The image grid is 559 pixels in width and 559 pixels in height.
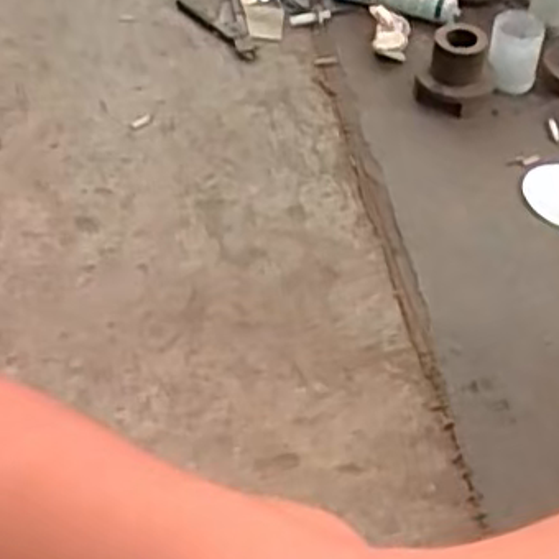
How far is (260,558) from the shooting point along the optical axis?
193mm

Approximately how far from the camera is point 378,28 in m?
1.487

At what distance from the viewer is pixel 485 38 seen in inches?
54.55

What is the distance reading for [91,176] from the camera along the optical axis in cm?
132.8

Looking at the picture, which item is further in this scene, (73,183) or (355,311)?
(73,183)

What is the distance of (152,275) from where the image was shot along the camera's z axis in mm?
1245

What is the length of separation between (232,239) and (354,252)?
16.2 centimetres

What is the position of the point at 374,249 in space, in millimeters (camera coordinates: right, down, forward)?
(125, -40, 1245)

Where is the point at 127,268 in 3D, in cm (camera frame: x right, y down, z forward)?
(-19.4, -1.4, 124.3)

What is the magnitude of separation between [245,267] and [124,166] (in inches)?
9.44

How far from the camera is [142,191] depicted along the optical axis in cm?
131.6

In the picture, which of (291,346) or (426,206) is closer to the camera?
(291,346)

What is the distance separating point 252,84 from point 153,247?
0.352 m

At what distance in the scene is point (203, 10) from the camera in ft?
5.077

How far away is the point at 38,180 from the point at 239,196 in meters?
0.267

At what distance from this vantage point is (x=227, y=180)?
4.322 feet

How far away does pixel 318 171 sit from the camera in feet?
4.380

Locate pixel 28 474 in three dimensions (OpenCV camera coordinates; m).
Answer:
(-0.067, 0.052, 0.266)

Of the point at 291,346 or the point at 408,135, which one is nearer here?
the point at 291,346

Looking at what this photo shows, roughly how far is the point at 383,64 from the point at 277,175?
0.297 meters

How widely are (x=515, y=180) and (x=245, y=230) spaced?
391 mm
